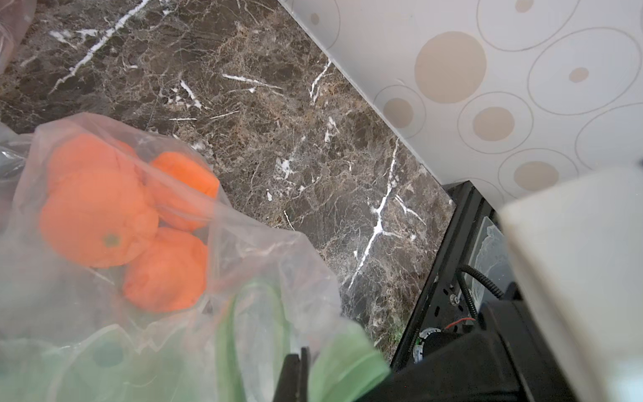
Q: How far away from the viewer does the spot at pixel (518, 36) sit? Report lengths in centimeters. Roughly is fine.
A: 40cm.
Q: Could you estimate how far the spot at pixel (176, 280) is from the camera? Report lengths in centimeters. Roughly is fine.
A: 23cm.
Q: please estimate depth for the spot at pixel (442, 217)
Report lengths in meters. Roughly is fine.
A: 0.50m.
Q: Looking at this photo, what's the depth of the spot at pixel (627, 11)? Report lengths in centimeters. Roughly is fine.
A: 34cm.
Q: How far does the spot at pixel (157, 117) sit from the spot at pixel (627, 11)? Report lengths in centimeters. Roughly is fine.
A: 54cm.
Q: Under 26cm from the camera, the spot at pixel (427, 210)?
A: Nope.
